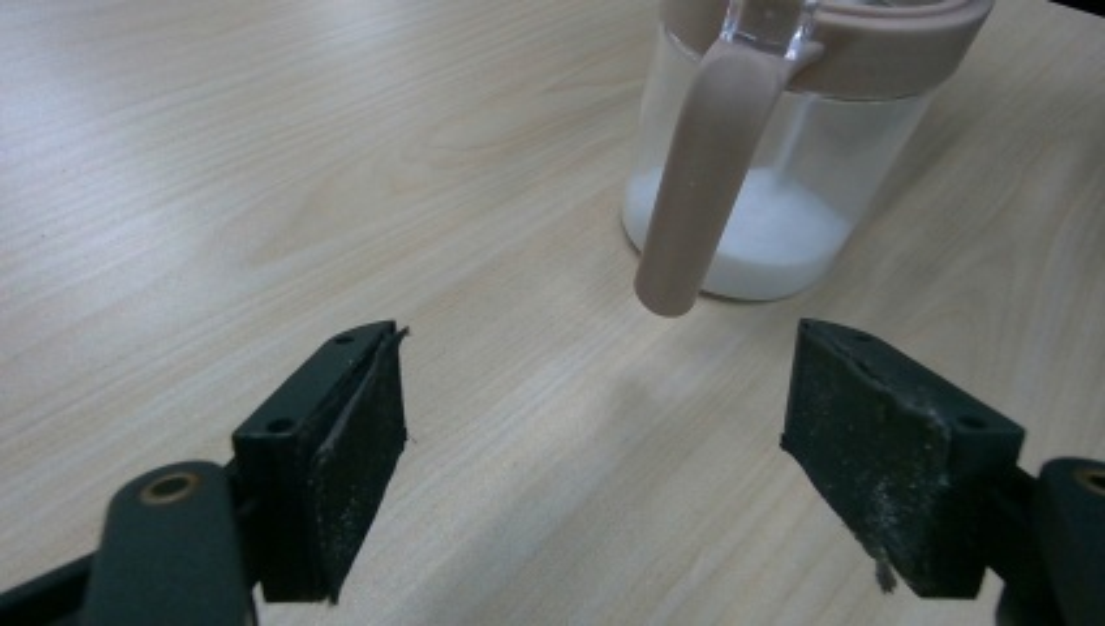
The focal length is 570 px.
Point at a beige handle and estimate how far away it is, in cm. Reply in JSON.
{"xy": [741, 76], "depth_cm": 11.4}
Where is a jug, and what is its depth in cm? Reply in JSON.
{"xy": [827, 61], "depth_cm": 12.4}
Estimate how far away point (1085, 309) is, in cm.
20.3
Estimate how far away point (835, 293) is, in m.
0.200
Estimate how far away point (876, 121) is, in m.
0.141
